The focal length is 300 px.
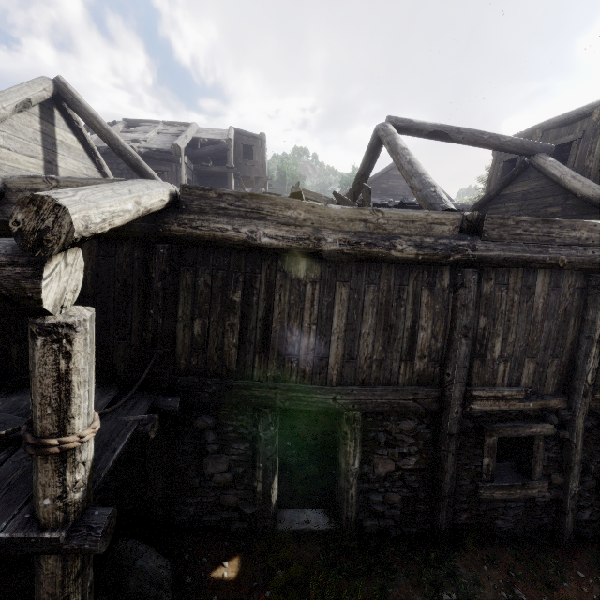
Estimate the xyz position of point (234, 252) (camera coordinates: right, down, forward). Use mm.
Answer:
(-982, -713, 4520)

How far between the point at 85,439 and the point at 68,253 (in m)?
1.55

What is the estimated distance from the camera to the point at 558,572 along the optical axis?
5.11 meters

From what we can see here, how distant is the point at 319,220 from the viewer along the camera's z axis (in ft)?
15.0

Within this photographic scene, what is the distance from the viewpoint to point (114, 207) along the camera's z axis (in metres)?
2.71

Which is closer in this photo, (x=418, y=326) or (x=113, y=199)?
(x=113, y=199)

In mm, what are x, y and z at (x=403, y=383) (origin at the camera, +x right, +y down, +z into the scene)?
(1747, 1415, 5059)

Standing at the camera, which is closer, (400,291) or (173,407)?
(173,407)

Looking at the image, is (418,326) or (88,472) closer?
(88,472)

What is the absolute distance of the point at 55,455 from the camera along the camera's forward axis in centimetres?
241

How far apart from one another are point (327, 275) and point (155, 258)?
255 centimetres

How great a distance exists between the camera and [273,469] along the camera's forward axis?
5.04m

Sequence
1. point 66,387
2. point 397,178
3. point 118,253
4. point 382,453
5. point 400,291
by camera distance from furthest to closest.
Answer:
point 397,178
point 382,453
point 400,291
point 118,253
point 66,387

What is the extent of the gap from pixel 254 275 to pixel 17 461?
3.36 meters

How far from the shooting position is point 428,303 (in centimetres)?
491

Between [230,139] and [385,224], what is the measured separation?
17.7 m

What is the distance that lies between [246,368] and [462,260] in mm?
3863

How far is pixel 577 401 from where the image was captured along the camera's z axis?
17.4 ft

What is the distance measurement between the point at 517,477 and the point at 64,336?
736 cm

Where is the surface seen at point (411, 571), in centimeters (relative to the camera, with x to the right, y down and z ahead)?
(181, 441, 488)

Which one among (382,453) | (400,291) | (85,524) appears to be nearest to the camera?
(85,524)

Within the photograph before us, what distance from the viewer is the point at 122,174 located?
1627 centimetres

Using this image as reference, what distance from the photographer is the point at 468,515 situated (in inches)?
218
